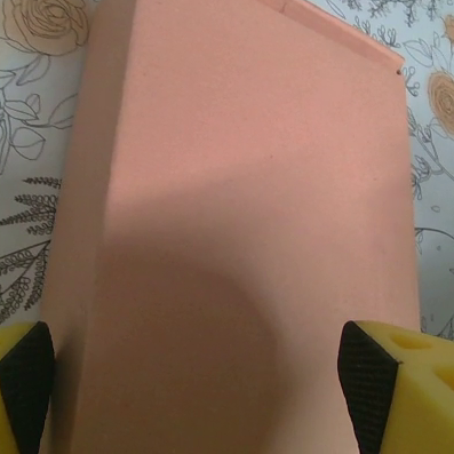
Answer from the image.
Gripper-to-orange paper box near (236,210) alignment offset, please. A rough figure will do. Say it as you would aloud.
one centimetre to the right, then two centimetres up
